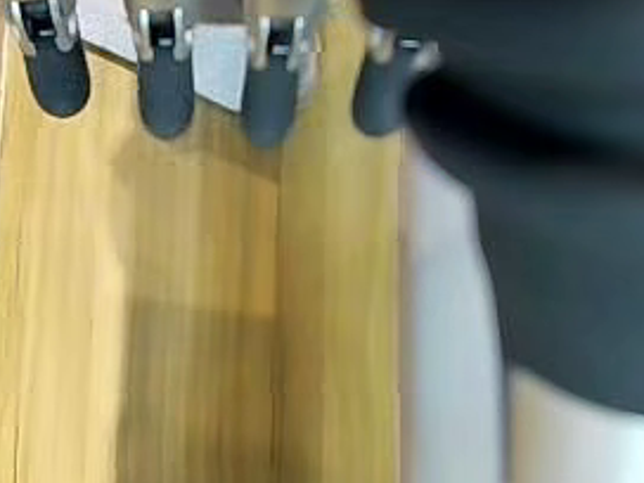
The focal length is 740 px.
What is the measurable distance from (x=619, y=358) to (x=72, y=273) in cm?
31.4

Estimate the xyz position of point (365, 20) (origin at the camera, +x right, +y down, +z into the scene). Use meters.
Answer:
(0.004, -0.023, 0.076)

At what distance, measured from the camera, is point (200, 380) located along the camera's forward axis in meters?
0.421

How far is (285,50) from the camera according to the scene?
146 mm

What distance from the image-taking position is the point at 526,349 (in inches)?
2.90

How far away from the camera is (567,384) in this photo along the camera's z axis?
0.071m

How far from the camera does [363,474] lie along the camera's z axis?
424 mm

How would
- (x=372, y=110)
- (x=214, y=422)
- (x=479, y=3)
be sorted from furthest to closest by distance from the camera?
(x=214, y=422)
(x=372, y=110)
(x=479, y=3)

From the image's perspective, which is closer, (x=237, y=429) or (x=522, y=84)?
(x=522, y=84)

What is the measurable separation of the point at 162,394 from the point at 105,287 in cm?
7.1

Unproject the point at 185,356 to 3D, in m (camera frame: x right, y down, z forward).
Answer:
(-0.079, 0.066, 0.412)

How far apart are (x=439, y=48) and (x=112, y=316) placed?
12.77 inches

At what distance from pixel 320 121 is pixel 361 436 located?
0.198m

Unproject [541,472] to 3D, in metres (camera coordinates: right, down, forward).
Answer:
(0.022, 0.024, 0.077)

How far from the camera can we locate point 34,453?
32.2cm

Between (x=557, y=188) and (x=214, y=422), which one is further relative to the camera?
(x=214, y=422)

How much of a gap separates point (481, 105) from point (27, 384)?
303 mm

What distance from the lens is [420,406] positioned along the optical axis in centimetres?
44.4

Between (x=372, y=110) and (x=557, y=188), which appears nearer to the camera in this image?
(x=557, y=188)

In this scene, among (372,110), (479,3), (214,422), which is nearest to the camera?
(479,3)

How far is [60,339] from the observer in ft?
1.105

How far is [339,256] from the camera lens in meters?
0.457
